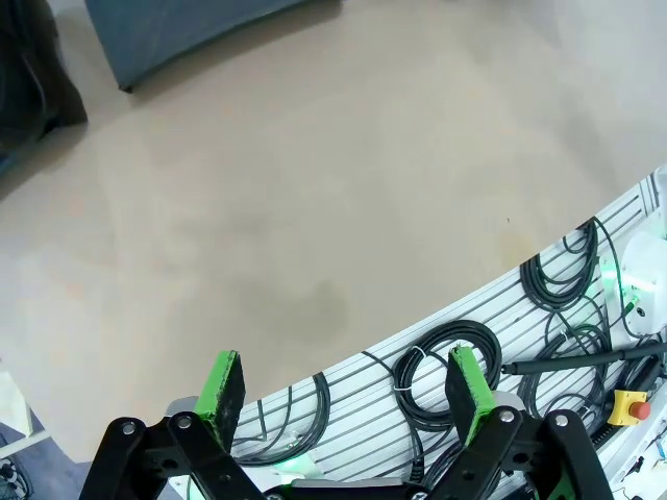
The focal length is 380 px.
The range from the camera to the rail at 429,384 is 541 millimeters.
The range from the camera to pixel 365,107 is 334 millimeters.
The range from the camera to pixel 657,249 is 507 millimeters.
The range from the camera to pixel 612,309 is 565 millimeters.
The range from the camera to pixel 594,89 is 364 millimeters.
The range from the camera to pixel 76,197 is 307 millimeters.
